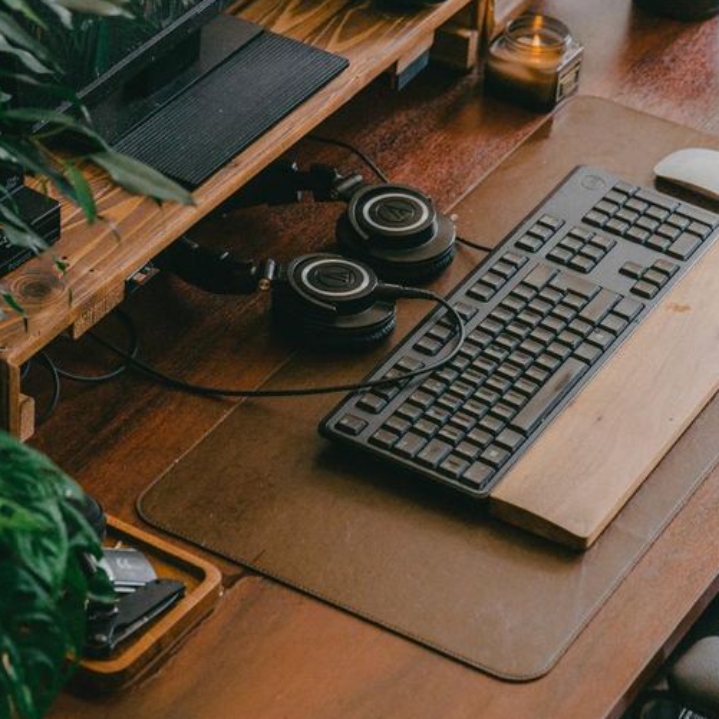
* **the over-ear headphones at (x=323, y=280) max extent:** 0.24 metres.
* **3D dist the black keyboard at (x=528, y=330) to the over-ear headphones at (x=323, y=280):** 0.17 metres.
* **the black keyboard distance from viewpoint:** 2.23 metres.
